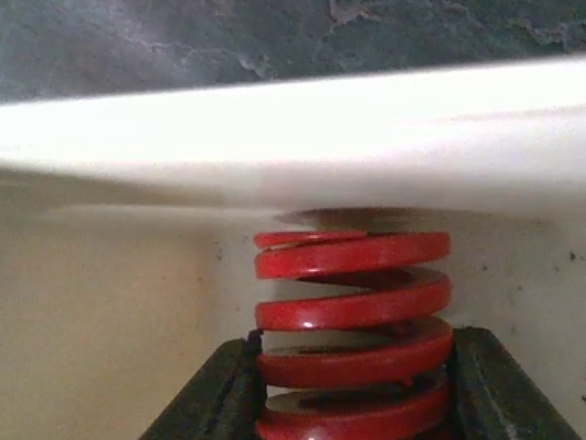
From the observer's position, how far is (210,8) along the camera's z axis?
118 millimetres

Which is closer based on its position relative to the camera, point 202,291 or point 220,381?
point 220,381

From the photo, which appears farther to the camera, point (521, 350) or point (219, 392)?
point (521, 350)

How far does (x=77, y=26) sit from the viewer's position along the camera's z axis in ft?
0.42

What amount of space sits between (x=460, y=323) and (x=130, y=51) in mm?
86

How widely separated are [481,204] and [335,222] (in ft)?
0.08

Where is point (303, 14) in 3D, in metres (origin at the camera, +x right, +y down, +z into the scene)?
(0.002, -0.040, 0.112)

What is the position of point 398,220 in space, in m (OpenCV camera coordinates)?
(0.019, 0.000, 0.103)

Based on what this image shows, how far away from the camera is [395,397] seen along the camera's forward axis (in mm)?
83

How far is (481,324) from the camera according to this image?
100mm

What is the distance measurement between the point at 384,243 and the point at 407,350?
1.5cm

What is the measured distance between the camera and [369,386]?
8.2 cm

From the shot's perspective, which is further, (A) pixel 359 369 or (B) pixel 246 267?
(B) pixel 246 267

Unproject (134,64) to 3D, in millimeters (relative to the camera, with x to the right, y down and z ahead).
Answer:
(-33, -33, 123)

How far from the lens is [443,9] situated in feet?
0.34

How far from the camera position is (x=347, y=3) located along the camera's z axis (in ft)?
0.36

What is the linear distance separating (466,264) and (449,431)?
2.9cm

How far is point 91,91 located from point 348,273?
0.234ft

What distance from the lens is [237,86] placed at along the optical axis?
0.378 feet

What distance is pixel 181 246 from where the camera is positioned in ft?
0.36

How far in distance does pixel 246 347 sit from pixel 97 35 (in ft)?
0.26
